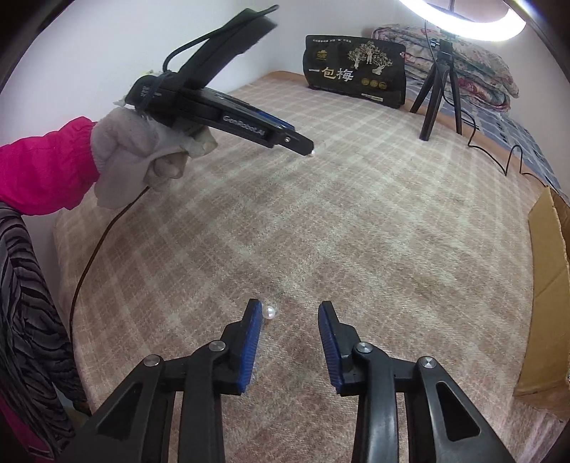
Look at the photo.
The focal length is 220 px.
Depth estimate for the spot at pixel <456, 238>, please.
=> 158 mm
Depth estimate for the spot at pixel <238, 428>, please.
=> 98 mm
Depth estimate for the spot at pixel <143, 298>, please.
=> 157 mm
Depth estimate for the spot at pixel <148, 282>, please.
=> 166 mm
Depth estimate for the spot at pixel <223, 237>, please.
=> 184 mm
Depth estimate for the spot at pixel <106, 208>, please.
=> 243 mm
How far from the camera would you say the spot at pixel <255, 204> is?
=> 202 mm
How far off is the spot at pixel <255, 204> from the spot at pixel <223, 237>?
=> 45 mm
